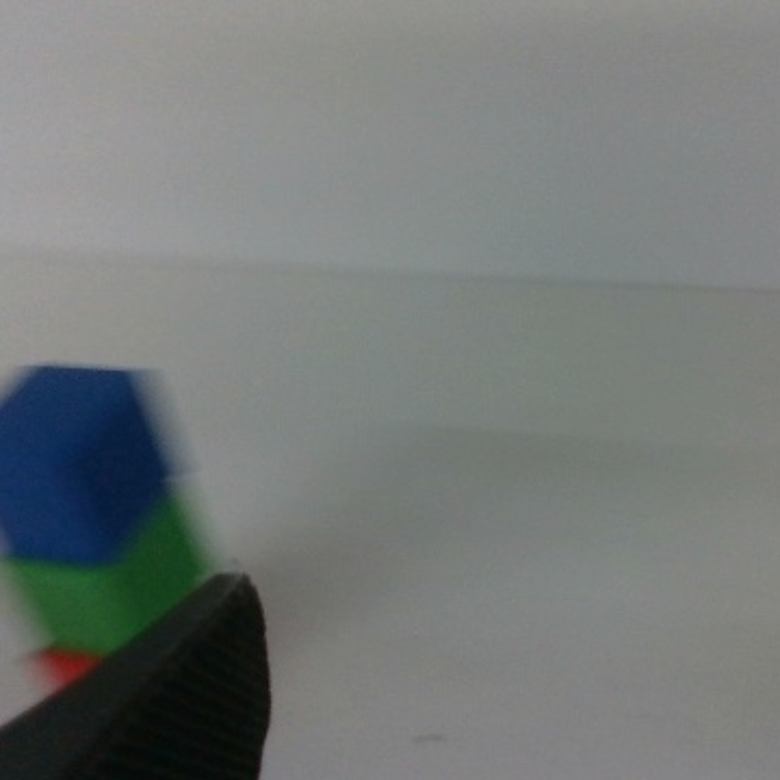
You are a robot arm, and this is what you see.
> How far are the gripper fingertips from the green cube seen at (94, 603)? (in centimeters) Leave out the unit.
29.2
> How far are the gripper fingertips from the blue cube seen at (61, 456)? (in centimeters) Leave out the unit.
25.9
